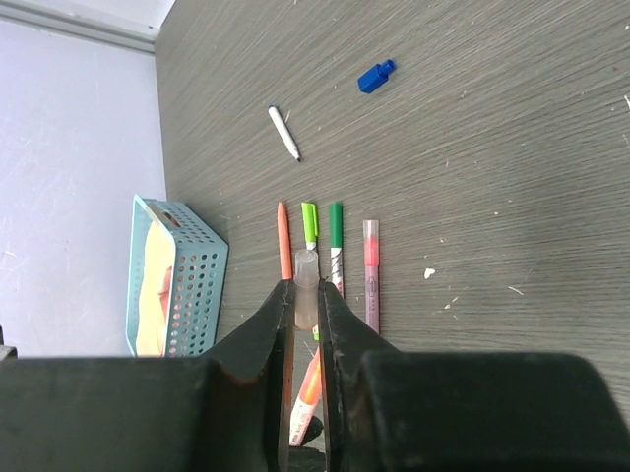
Checking the spot at (55, 170) against the spot at (467, 433), the one with less depth is the spot at (467, 433).
Checking the spot at (190, 172) against the spot at (491, 140), the one with less depth is the spot at (491, 140).
Checking the spot at (82, 376) against the spot at (136, 63), the one with less depth is the spot at (82, 376).
The spot at (258, 298) lies at roughly 49.8 cm from the camera.
The Euclidean distance from the spot at (258, 298) to the spot at (491, 140) measures 33.9 cm.
